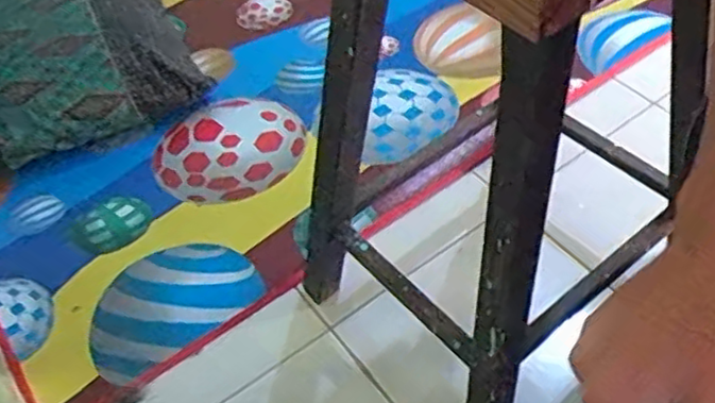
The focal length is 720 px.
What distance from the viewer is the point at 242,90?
115.5 centimetres

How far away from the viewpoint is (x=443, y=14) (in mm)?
1210

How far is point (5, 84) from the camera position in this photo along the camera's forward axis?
107.0 centimetres

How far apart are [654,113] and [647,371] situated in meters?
0.816

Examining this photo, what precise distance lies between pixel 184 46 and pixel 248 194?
33.8 cm

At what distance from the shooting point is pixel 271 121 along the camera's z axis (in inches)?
43.29

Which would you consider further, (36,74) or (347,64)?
(36,74)

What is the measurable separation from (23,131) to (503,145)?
2.214 feet

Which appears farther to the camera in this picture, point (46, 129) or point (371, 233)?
point (46, 129)

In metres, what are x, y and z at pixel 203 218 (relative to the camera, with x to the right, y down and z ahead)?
(-0.208, 0.023, 0.999)

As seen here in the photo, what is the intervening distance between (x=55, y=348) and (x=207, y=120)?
39.5cm

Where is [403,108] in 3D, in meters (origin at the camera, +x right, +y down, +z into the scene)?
(0.070, -0.140, 1.078)

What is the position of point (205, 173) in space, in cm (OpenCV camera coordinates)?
(-21.6, -4.0, 105.4)

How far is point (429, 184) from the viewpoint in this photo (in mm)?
983

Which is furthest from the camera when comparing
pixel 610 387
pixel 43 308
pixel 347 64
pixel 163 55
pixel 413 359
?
pixel 163 55

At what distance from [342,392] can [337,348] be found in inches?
2.21

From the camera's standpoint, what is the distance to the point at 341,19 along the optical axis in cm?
59.3

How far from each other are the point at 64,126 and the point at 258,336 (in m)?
0.435

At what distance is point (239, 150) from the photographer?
3.516 ft

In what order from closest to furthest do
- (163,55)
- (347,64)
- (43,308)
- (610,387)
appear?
(610,387), (347,64), (43,308), (163,55)

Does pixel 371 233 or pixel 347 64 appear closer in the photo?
pixel 347 64

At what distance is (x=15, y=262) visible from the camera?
0.983 meters

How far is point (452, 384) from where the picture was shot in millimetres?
801
